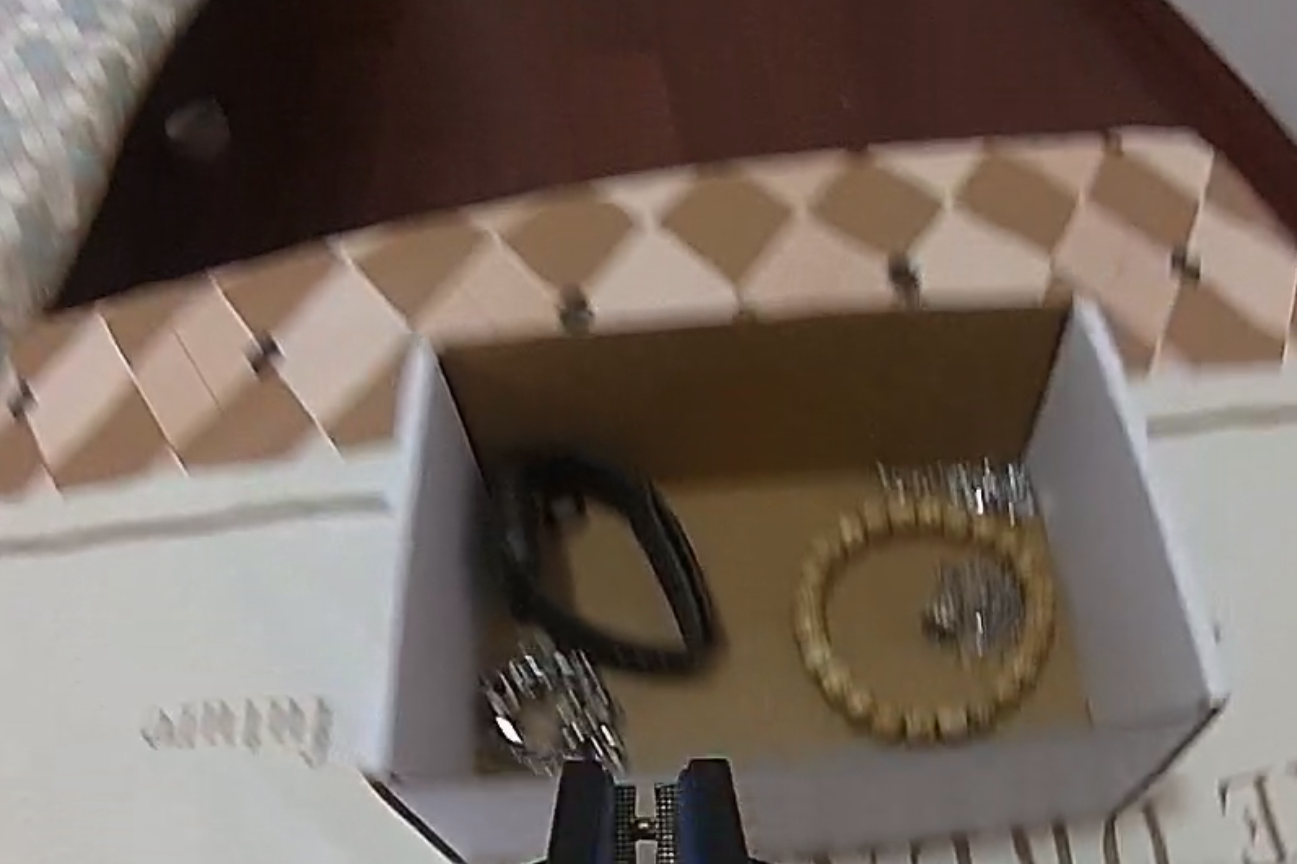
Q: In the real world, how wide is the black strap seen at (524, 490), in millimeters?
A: 54
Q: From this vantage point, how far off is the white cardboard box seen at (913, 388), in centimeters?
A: 27
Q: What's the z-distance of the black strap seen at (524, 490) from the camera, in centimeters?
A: 28
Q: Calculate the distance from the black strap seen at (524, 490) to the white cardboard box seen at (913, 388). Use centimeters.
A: 11
